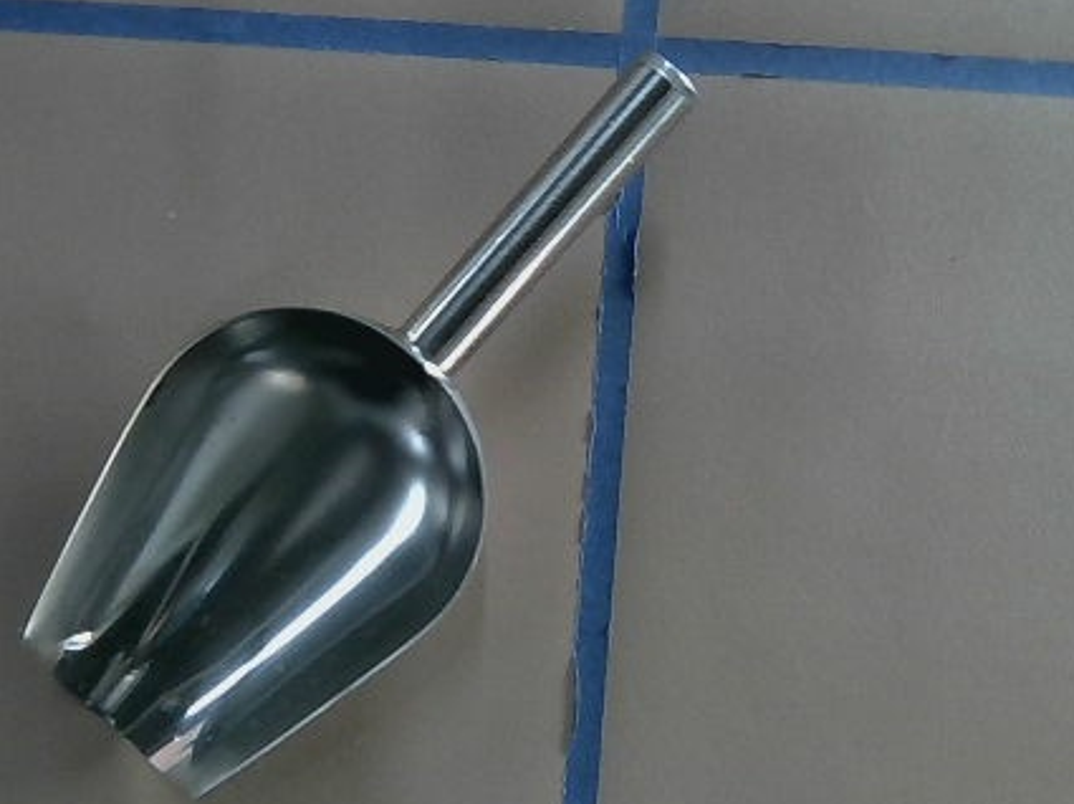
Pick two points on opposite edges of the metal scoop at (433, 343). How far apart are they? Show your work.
True size ≈ 23.7 cm
Opposite edges: (102, 717), (677, 68)
Size in pixels = √((677 - 102)² + (717 - 68)²) = 867 px
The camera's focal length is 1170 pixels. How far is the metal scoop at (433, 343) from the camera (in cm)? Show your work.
Distance = focal length · true size / size in pixels = 1170 · 23.7 / 867 = 32.0 cm
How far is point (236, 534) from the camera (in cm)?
31.8
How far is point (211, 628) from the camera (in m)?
0.324
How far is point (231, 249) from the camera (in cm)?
34.5
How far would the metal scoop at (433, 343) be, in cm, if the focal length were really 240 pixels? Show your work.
Distance = focal length · true size / size in pixels = 240 · 23.7 / 867 = 6.6 cm
